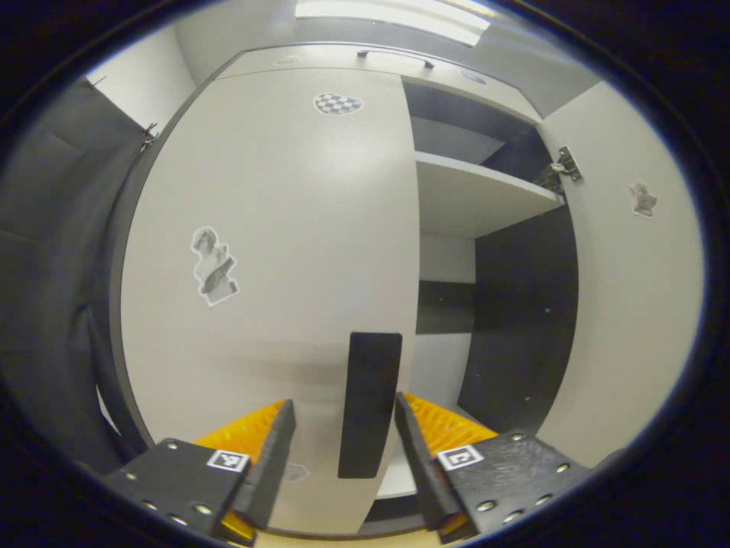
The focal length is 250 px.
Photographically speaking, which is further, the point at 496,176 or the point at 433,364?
the point at 433,364

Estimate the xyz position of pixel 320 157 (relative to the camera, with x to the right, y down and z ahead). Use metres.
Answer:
(-0.033, -0.104, 0.169)

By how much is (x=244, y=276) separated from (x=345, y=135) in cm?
15.5

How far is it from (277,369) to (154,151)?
10.15 inches

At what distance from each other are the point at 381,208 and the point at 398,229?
0.83 inches

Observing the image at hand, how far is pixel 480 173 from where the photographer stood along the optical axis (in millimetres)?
238

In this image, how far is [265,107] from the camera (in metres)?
0.165

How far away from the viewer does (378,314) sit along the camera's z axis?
0.542 feet

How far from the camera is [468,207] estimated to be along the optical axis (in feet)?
1.111

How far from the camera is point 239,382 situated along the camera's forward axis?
13.9 cm

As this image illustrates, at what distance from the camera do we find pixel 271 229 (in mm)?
156

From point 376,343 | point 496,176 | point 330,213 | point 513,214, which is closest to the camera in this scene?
point 376,343

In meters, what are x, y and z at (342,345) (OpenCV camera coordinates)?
(-0.015, 0.055, 0.158)

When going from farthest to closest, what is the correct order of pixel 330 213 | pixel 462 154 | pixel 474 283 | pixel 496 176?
pixel 474 283, pixel 462 154, pixel 496 176, pixel 330 213

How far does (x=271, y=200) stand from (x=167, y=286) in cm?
10.7

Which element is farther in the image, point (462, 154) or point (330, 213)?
point (462, 154)

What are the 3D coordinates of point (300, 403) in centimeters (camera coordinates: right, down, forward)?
(-4.4, 10.6, 14.7)

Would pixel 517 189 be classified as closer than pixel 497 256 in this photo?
Yes

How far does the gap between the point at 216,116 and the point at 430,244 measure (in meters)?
0.447

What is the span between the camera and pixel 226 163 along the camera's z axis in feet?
0.503

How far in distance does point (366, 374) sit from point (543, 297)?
0.343m

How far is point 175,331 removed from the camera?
0.132 m

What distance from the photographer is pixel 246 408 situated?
0.451ft
